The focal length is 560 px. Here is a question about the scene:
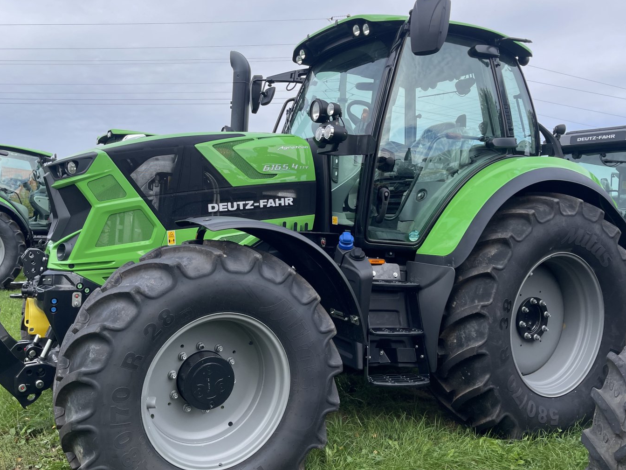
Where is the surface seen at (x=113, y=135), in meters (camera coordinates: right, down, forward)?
(-2.47, -1.23, 6.84)

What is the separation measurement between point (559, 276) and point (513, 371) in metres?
0.88

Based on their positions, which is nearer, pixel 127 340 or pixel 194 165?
pixel 127 340

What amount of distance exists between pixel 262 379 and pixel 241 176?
1174mm

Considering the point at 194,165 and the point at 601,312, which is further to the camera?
the point at 601,312

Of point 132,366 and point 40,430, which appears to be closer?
point 132,366

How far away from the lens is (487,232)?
3.49 meters

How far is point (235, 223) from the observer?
2.66 m

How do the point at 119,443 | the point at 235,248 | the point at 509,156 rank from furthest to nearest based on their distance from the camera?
the point at 509,156 → the point at 235,248 → the point at 119,443

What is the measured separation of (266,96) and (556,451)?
303 centimetres

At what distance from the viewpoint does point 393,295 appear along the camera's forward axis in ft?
11.2

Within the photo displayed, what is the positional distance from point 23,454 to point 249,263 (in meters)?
1.69

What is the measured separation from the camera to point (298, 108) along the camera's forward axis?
13.3 ft

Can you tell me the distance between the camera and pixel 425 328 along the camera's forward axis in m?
3.31

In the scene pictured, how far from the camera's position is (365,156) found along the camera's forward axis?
11.4 feet

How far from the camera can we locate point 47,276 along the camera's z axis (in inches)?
116

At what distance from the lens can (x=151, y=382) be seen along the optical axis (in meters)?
2.54

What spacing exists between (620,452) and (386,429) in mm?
1519

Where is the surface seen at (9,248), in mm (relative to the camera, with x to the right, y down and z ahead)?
(-4726, 203, 8580)

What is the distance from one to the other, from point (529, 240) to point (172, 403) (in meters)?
2.22

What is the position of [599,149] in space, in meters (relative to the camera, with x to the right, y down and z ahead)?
(3.53, -1.06, 7.09)

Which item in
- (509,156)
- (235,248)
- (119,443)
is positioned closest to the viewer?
(119,443)

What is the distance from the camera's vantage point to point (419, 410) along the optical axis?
3793 millimetres
